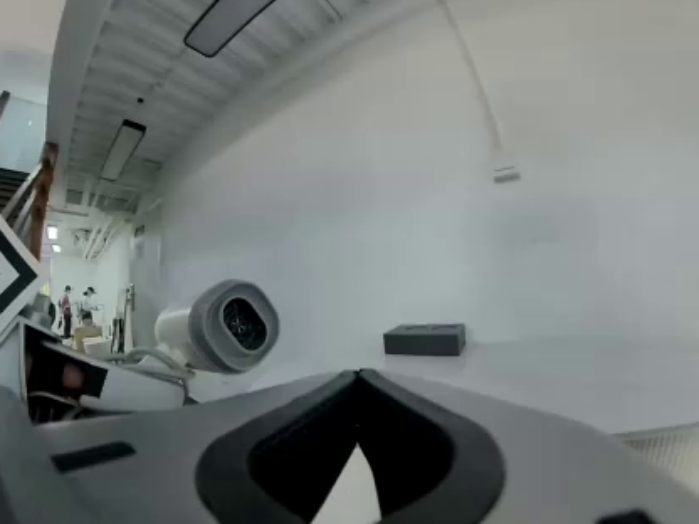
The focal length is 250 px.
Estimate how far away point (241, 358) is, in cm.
16.5
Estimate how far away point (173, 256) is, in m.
2.063
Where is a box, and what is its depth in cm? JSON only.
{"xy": [422, 340], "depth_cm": 74.2}
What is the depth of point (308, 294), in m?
1.177
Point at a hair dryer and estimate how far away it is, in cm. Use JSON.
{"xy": [219, 326], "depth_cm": 15.9}
